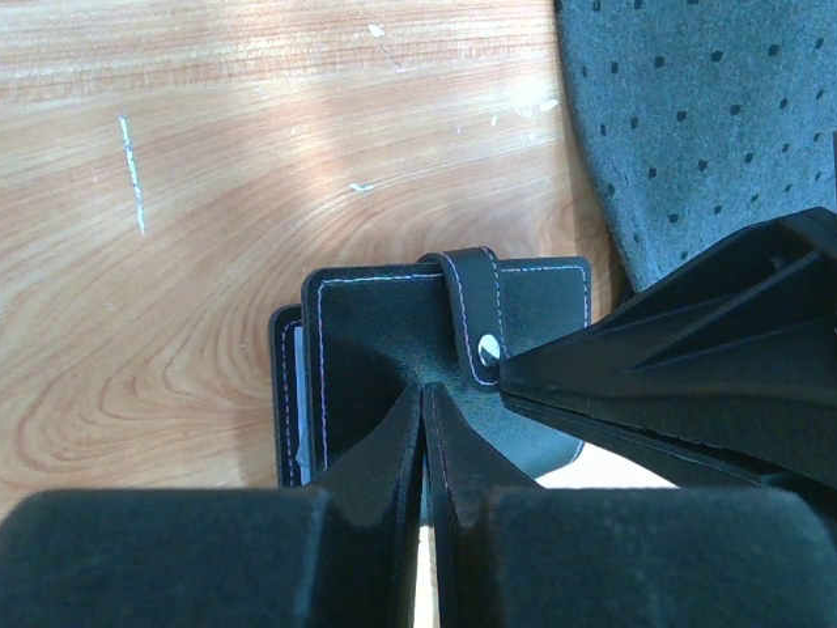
To be level with the dotted grey cloth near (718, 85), the gripper must still advance thirteen centimetres.
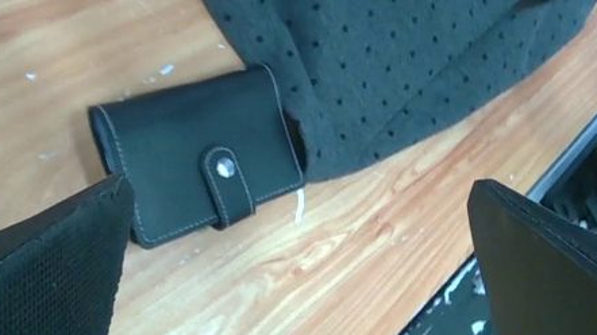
To be level with the card holder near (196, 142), the gripper must still advance ten centimetres.
